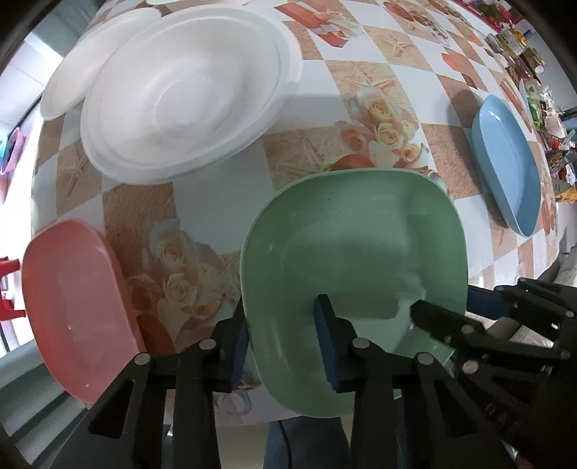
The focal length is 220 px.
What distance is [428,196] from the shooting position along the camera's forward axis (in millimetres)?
113

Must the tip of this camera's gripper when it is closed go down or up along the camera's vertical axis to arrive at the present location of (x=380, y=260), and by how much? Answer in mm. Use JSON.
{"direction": "up", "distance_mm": 26}

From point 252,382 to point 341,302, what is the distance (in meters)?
0.09

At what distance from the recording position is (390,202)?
0.12 m

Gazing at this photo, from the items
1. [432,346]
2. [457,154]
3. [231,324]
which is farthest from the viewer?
[457,154]

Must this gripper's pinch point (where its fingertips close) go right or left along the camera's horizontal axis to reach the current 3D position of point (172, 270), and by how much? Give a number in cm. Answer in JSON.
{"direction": "left", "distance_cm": 7.4}

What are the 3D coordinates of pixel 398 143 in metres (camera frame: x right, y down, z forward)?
(0.091, -0.081, 0.146)

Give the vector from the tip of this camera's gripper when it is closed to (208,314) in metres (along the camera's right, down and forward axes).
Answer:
(-0.050, 0.011, 0.006)

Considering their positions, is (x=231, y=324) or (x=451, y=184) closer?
(x=231, y=324)

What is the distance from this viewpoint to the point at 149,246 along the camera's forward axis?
131 millimetres

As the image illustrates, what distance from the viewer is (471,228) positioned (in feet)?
0.51

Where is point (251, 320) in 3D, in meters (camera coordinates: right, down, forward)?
(-0.015, 0.035, 0.101)

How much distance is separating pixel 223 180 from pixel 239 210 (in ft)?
0.07

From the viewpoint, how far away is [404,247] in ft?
0.42

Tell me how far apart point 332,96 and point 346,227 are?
103mm

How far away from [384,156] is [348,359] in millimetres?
142

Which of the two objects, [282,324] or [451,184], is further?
[451,184]

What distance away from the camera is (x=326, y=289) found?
0.13 metres

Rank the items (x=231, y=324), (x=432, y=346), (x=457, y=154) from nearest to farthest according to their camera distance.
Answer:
(x=231, y=324)
(x=432, y=346)
(x=457, y=154)

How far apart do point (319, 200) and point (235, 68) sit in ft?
0.42

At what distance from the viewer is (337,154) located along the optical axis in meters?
0.14

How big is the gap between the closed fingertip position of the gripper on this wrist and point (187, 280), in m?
0.06

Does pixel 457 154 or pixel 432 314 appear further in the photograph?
pixel 457 154

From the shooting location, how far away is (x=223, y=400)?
0.14 m

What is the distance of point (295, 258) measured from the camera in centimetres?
12.4

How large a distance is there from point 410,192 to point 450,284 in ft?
0.22

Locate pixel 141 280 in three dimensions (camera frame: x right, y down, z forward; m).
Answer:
(-0.100, 0.024, 0.133)
